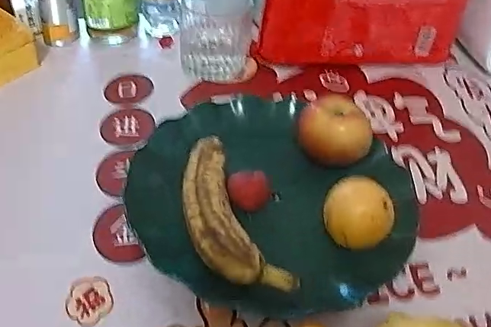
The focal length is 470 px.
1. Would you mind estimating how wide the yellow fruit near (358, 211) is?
5.4 centimeters
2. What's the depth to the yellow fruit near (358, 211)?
33.7 centimeters
